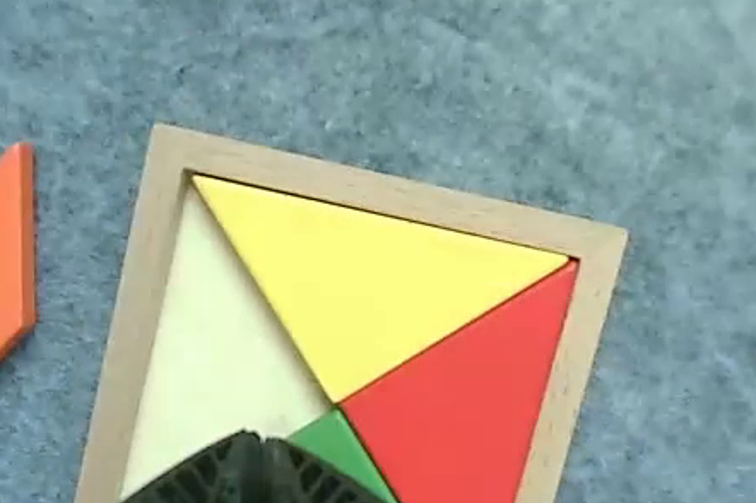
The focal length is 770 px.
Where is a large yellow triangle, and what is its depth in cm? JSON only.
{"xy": [370, 284], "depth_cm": 19.0}
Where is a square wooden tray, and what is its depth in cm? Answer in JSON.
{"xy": [130, 329], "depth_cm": 20.1}
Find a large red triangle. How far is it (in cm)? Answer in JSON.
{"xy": [464, 402], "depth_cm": 19.1}
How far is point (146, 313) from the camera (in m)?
0.20
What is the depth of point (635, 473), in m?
0.20
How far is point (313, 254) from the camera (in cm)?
19.1
